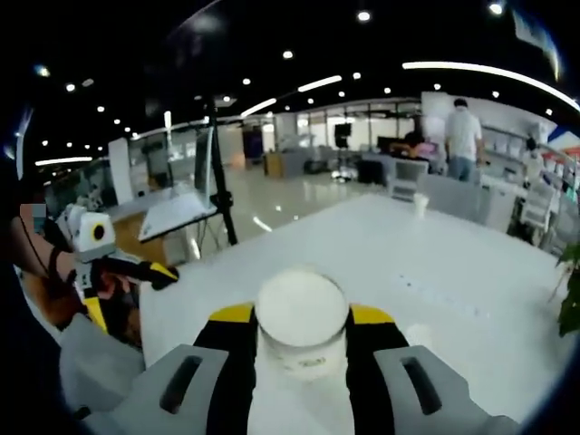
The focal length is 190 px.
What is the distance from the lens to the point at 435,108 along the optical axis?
3.225m

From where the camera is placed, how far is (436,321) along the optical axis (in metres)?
0.279

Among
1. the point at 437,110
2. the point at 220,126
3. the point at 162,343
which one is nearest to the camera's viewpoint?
the point at 162,343

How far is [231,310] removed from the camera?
0.094m

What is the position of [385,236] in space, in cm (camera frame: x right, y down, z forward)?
(29.5, 5.6, 61.8)

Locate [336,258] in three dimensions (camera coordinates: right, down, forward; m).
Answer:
(0.104, 0.107, 0.533)

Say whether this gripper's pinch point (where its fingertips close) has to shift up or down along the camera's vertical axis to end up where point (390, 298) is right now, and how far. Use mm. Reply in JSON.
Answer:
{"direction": "down", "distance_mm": 117}

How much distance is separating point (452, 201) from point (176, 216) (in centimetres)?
120.5

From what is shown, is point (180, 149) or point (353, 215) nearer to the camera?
point (353, 215)

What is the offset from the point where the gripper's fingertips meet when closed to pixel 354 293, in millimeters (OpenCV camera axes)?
(112, 108, 274)

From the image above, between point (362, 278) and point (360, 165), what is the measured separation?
4477 millimetres

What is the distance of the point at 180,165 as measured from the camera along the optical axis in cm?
473.8

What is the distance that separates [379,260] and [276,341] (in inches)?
18.99

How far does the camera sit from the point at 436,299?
33.1cm

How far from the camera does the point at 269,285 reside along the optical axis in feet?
0.340

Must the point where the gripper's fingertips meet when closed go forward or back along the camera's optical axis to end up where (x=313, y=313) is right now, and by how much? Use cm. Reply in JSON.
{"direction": "back", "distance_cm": 3.6}

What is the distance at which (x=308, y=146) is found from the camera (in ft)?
17.265

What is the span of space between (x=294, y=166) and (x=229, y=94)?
2757mm

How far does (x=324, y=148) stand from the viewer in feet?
16.848

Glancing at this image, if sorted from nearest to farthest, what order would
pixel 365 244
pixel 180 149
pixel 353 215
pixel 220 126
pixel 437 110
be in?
pixel 365 244 < pixel 353 215 < pixel 437 110 < pixel 180 149 < pixel 220 126

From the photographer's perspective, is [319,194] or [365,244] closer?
[365,244]

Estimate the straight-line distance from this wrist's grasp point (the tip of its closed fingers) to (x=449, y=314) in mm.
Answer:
375

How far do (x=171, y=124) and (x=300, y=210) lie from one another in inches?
186.92

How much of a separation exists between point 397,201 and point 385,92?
4975 millimetres

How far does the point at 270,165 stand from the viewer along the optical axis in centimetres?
522.5

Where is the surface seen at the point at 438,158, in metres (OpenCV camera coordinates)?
(2.053, -0.934, 2.217)

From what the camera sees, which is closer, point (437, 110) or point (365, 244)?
point (365, 244)
